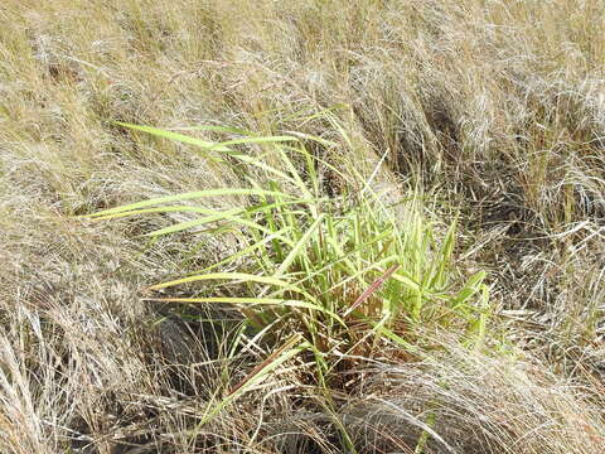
1. Camera distance of the green grass clump near (319, 256) (meters)?
Approximately 1.76 m.
